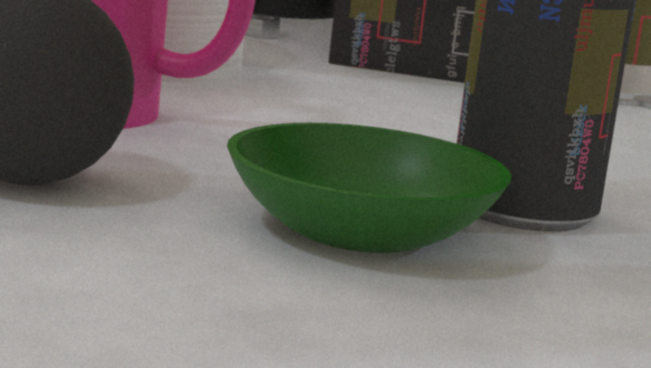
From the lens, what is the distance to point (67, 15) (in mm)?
462

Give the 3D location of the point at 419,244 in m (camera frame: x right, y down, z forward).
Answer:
(0.029, 0.018, 0.453)

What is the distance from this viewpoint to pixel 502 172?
47.4cm

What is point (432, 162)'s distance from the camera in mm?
505

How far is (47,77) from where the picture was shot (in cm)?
45.3

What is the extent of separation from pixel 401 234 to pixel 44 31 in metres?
0.126

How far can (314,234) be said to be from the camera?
1.485ft

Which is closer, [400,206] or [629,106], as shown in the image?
[400,206]

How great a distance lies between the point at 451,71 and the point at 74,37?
31.7cm

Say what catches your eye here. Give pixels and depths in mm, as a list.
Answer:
- bowl [366, 172]: 509 mm

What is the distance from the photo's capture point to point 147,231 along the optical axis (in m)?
0.454

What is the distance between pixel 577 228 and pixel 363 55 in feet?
0.858

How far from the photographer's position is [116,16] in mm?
560

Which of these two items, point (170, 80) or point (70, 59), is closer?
point (70, 59)

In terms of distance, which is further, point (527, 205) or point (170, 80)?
point (170, 80)

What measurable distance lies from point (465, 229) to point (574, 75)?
0.062 metres

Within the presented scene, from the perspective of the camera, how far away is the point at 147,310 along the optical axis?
1.279 ft

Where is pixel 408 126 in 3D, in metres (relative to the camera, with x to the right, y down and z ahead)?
(0.035, -0.025, 0.635)
